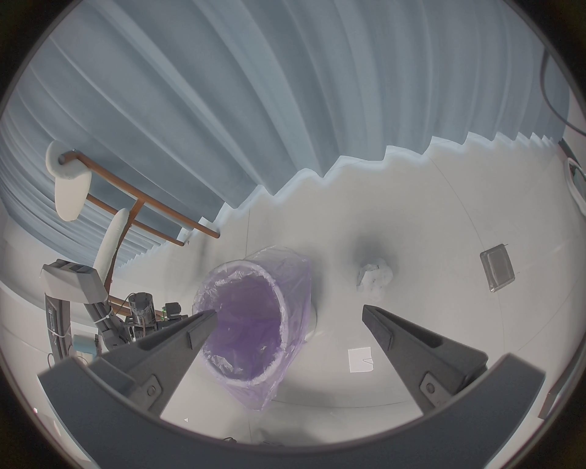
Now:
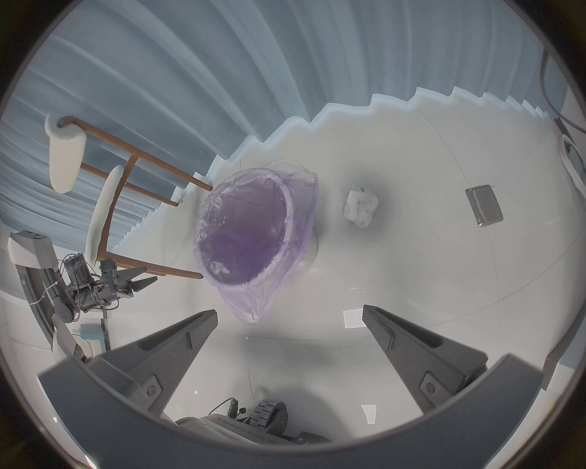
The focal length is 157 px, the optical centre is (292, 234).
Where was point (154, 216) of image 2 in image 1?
[159, 249]
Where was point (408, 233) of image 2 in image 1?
[421, 307]
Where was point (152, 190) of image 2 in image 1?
[158, 227]
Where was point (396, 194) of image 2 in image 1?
[410, 264]
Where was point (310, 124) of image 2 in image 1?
[322, 179]
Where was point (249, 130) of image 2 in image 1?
[259, 181]
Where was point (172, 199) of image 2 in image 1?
[178, 238]
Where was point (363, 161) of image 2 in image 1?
[377, 225]
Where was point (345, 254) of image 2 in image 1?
[355, 328]
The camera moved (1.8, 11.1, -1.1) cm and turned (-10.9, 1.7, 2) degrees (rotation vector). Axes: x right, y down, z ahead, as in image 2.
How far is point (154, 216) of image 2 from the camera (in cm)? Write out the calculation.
Match in image 1: (159, 249)
Lens distortion: too large to triangulate
Depth ≈ 96.8 cm
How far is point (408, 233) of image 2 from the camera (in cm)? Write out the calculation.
Match in image 1: (421, 307)
Lens distortion: too large to triangulate
Depth ≈ 35.0 cm
